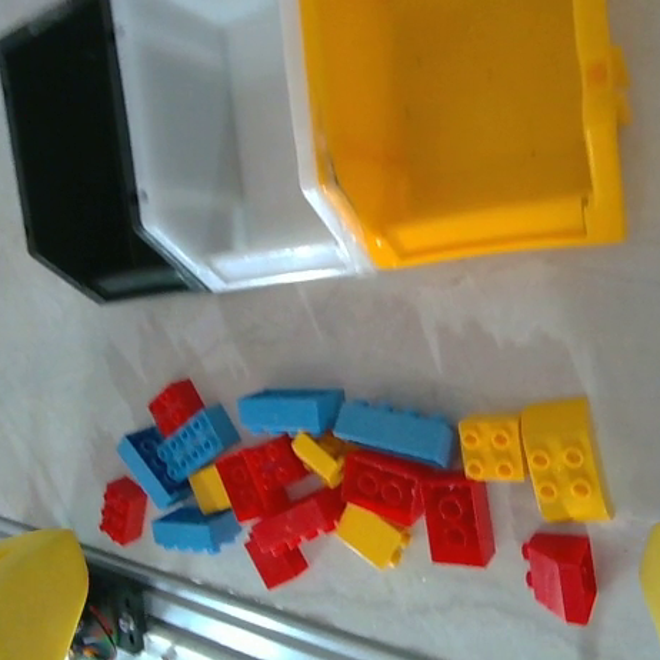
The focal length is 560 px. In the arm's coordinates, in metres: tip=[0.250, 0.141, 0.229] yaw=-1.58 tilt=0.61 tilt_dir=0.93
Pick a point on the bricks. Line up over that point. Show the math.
Bricks: pixel (373, 486)
Going straight down, the gripper lands at: (574, 368)
Gap right in the image ≈ -0.108 m
Gap up in the image ≈ -0.076 m
Image right, in the arm's axes = (cos(yaw), sin(yaw)) = (cos(-1.58), sin(-1.58)) = (-0.009, -1.000)
Image up, in the arm's axes = (-sin(yaw), cos(yaw)) = (1.000, -0.009)
Move = gap right × image right + gap up × image up = -0.108 × (-0.009, -1.000) + (-0.076) × (1.000, -0.009) = (-0.075, 0.109) m
Target = tip + move = (0.250, 0.141) + (-0.075, 0.109) = (0.175, 0.250) m
Distance to move = √((-0.075)² + 0.109²) = 0.132 m
Lined up before moving (within 0.02 m)? 0.132 ≥ 0.02, so no
